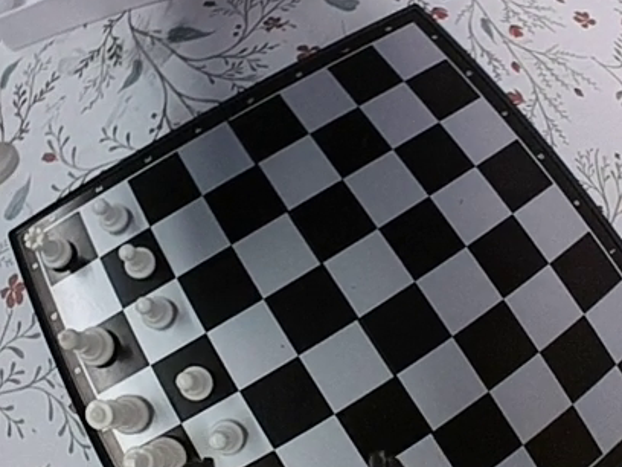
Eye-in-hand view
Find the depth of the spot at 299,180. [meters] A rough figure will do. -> About 0.26 meters
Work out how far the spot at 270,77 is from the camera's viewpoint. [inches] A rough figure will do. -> About 11 inches
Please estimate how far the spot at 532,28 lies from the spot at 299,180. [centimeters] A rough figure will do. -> About 20 centimeters
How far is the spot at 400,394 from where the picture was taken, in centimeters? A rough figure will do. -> About 23 centimeters
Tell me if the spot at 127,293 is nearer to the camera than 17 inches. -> Yes
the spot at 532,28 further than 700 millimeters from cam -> No
